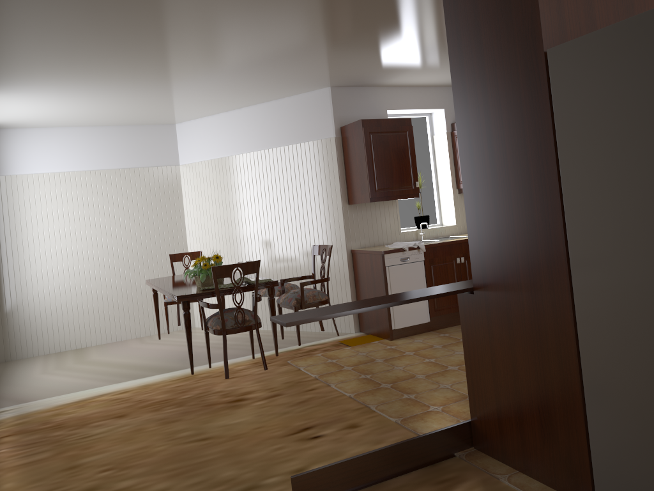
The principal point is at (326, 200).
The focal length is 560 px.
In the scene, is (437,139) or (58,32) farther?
(437,139)

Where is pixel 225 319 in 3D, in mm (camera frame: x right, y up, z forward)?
(-686, -801, 3801)

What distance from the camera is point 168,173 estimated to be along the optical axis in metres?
6.73

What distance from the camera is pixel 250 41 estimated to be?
3904 millimetres

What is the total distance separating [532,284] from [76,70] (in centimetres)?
351

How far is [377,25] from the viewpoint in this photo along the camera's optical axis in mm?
3841

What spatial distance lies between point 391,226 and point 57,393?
3.36 m

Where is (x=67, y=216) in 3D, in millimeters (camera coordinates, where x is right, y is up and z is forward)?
(-2868, -178, 6237)

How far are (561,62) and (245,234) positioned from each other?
4.62 meters

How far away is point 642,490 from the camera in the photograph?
1.94 metres

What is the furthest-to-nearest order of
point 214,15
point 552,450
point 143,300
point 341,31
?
point 143,300 → point 341,31 → point 214,15 → point 552,450

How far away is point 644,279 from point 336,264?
3920 mm

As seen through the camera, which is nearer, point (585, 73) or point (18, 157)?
point (585, 73)

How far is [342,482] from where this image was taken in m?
2.46

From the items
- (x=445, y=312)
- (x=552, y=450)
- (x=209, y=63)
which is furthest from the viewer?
(x=445, y=312)

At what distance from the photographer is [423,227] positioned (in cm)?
607

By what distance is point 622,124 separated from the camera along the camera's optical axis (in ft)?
6.21

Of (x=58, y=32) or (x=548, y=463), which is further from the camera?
(x=58, y=32)

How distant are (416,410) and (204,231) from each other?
391 cm

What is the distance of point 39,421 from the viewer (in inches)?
152

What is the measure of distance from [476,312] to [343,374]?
1.83 meters

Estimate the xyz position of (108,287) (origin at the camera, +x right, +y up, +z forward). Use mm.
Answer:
(-2462, -982, 6373)

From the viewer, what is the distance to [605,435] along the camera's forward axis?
2.06m
